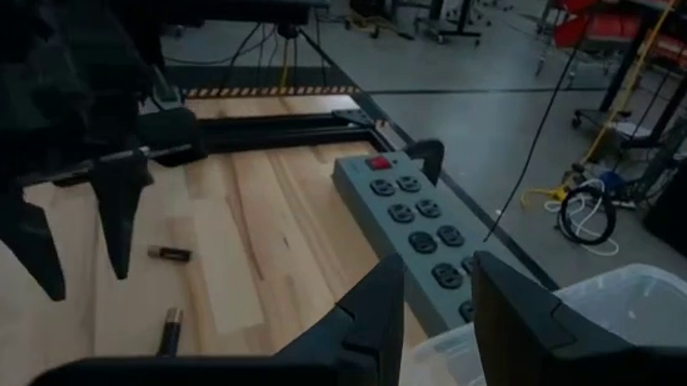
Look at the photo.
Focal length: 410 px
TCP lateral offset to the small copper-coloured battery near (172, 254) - left: 23.7 centimetres
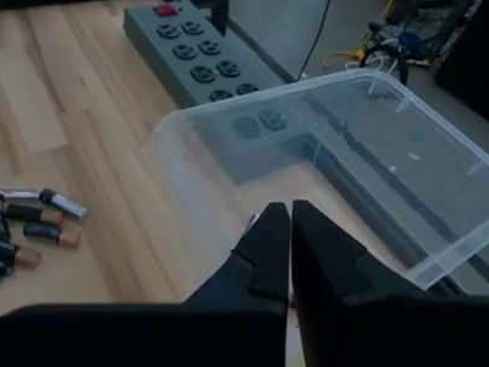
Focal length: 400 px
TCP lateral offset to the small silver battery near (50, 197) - left: 19.6 centimetres
